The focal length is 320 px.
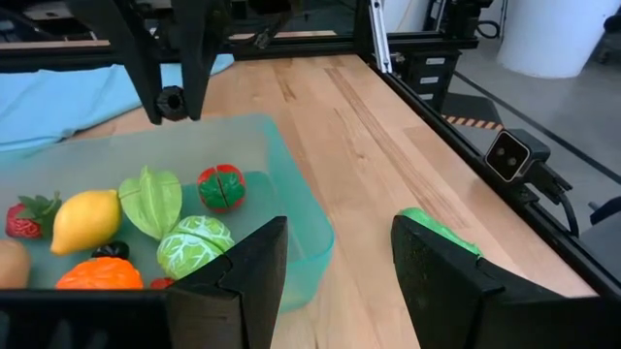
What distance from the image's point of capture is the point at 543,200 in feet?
1.073

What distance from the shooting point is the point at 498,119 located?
2.263m

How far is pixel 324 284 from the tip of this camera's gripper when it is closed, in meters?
0.150

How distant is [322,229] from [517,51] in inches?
141.25

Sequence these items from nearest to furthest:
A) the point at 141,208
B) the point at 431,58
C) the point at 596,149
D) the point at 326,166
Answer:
1. the point at 141,208
2. the point at 326,166
3. the point at 431,58
4. the point at 596,149

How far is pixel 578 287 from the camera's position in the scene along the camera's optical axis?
0.798 feet

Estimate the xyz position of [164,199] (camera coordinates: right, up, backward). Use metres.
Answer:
(-0.127, -0.018, -0.267)

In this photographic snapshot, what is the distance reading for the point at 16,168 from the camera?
0.260m

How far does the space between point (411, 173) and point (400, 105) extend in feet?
0.567

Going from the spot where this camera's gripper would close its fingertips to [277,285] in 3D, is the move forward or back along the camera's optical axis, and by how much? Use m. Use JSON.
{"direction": "back", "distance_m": 0.021}

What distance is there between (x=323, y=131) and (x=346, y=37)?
0.366 m

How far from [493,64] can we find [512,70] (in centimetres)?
19.6

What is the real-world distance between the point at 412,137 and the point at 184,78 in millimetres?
305

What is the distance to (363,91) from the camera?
52.4 cm

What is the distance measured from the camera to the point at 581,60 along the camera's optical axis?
2816 millimetres

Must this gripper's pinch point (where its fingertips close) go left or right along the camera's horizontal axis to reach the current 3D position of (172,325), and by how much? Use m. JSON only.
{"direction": "left", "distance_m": 0.026}

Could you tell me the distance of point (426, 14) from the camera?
331.6 centimetres

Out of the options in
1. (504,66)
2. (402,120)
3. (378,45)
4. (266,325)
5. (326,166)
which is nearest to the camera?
(266,325)

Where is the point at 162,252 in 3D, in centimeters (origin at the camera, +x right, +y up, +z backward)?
(-10.6, -5.2, -21.9)

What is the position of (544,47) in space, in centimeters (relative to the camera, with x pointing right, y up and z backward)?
(208.2, 117.2, -279.6)

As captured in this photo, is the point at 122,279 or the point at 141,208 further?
the point at 141,208

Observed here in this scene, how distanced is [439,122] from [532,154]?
6.21 inches

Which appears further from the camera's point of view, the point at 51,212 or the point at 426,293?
the point at 51,212

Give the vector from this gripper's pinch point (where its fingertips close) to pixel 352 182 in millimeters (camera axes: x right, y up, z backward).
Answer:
(32, 14, -232)

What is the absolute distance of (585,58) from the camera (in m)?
2.814

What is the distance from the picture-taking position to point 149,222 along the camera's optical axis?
0.253 metres

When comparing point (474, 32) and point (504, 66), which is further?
point (504, 66)
